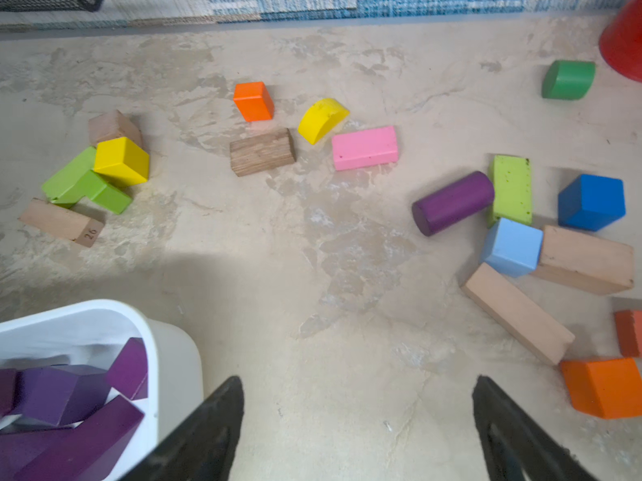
Operator: In a horizontally flipped copy of this photo, is the purple cube at (x=60, y=393) to the left or right of the light blue block at (x=514, y=241)?
Robot: right
Operator: If the wrist camera rolled 180 degrees about its lens axis, on which side of the light blue block at (x=514, y=241) would the purple brick at (x=125, y=375) appear, left or right?
Robot: right
Operator: Sweeping your gaze up the frame from its lower edge, which would you notice first, the purple cube at (x=60, y=393) or the light blue block at (x=514, y=241)?
Robot: the purple cube
Operator: Should someone behind the camera, looking the same way, grab the purple brick at (x=125, y=375) with their right or left hand if they want to reach across their body?
Robot: right
Operator: In standard image coordinates, where y grows downward, which of the purple cube at (x=60, y=393) or the light blue block at (x=514, y=241) has the smaller y value?
Robot: the light blue block
